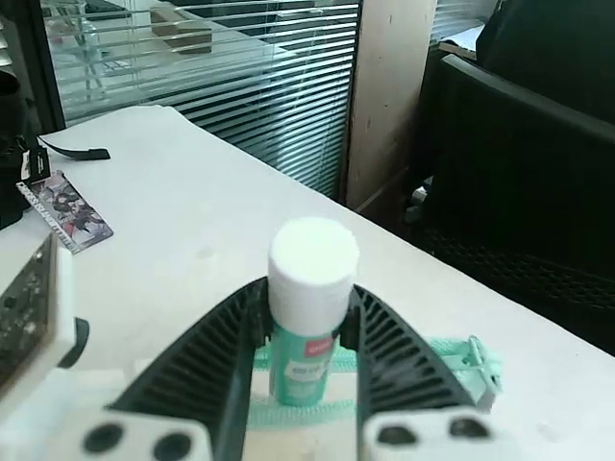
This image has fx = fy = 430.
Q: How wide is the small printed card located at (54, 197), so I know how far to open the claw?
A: Best guess: 4.5 centimetres.
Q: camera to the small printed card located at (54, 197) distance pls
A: Somewhere near 45.8 centimetres.
